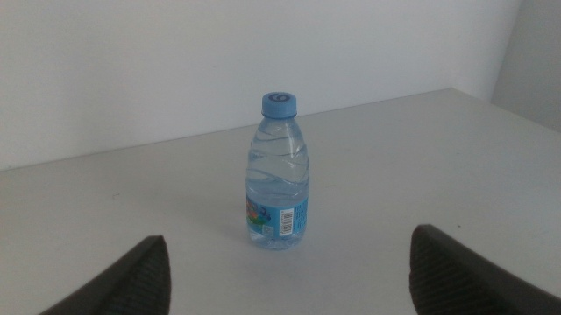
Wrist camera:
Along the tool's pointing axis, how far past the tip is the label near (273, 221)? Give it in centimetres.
24.9
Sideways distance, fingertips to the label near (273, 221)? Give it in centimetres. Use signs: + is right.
-1.0
